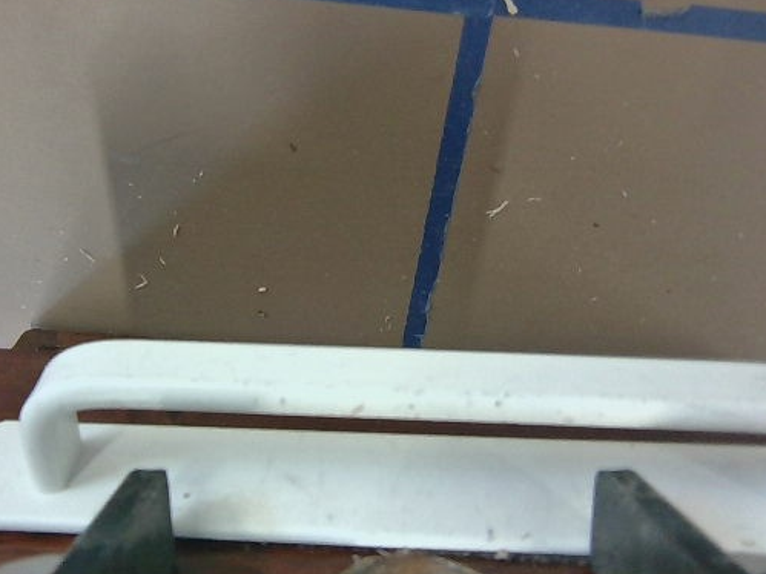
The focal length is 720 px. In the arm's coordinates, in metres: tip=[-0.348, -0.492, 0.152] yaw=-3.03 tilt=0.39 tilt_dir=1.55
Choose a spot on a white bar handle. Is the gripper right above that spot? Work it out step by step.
White bar handle: pixel (406, 387)
Going straight down, the gripper lands at: (381, 174)
Gap right in the picture ≈ 0.006 m
Gap up in the picture ≈ 0.025 m (as if seen from straight overhead; perspective puts the point's pixel below the landing spot)
Picture right, in the arm's axes = (cos(yaw), sin(yaw)) = (cos(-3.03), sin(-3.03)) = (-0.994, -0.111)
Picture up, in the arm's axes = (-sin(yaw), cos(yaw)) = (0.111, -0.994)
Move = gap right × picture right + gap up × picture up = 0.006 × (-0.994, -0.111) + 0.025 × (0.111, -0.994) = (-0.003, -0.026) m
Goal = tip + move = (-0.348, -0.492) + (-0.003, -0.026) = (-0.351, -0.518) m
Length of the move = √((-0.003)² + (-0.026)²) = 0.026 m
Lined up (within 0.02 m)? 0.026 ≥ 0.02, so no
